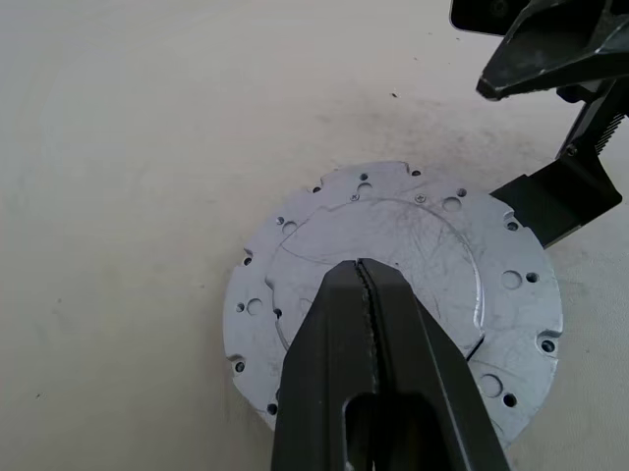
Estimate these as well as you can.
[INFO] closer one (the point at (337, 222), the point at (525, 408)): the point at (525, 408)
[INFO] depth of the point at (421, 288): 12 cm
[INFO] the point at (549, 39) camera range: 9 cm
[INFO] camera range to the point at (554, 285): 11 cm
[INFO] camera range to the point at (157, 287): 15 cm
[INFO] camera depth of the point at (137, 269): 15 cm
